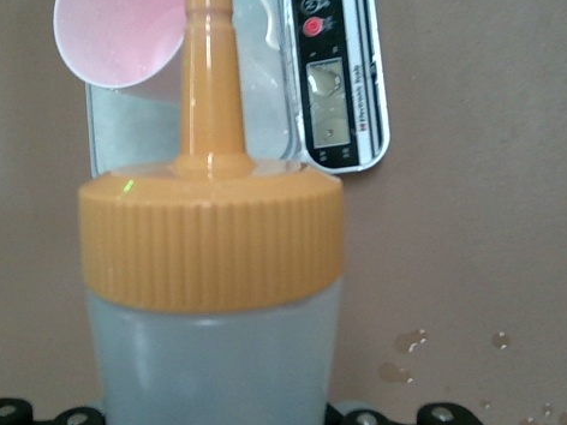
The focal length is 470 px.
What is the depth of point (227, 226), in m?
0.067
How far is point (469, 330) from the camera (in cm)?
28.3
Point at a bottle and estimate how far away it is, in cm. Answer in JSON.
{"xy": [212, 247], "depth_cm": 6.7}
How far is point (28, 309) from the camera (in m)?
0.378
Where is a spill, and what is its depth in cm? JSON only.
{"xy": [406, 342], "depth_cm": 29.3}
